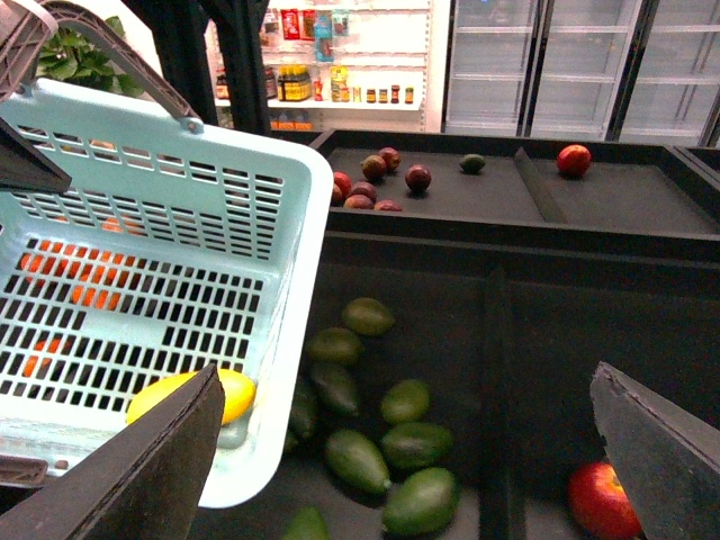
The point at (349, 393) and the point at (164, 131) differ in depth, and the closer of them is the point at (164, 131).
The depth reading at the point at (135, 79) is 33.2 cm.
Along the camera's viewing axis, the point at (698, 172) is 100.8 cm out.
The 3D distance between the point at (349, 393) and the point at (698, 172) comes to 98.2 cm.
